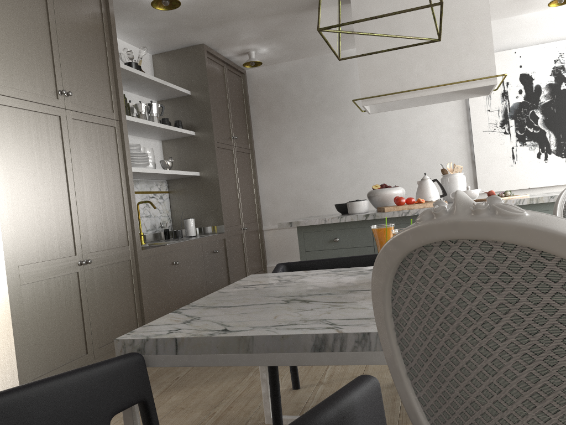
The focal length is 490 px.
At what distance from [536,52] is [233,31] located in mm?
2802

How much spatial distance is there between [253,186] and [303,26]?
179 cm

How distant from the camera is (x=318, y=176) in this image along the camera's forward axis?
525cm

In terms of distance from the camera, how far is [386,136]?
198 inches

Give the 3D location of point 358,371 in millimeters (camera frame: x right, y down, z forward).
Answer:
(365, 768, 2368)

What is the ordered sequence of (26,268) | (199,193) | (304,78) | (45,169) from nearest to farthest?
(26,268)
(45,169)
(199,193)
(304,78)

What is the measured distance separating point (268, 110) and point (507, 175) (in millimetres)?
2523

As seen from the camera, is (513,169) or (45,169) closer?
(45,169)

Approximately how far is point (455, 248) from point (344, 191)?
4.73 m

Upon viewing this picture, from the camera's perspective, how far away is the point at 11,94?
7.62 ft

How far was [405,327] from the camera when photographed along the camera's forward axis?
1.96ft

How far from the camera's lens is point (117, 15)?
3635mm

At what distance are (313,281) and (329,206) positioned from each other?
367 centimetres

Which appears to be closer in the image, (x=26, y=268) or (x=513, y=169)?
(x=26, y=268)

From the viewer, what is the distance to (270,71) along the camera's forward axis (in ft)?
17.6

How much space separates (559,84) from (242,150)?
308 cm

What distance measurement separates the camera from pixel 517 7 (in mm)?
4400

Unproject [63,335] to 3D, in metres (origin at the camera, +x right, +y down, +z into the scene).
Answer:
(-1.12, 0.62, 2.50)

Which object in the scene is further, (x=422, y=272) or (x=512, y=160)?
(x=512, y=160)

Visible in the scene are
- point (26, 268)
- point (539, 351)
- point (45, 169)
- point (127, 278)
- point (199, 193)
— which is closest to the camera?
point (539, 351)

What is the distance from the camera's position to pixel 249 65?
16.1ft

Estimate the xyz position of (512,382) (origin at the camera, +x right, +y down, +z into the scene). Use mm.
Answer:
(228, 168, 486)

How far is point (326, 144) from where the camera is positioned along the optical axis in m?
5.21
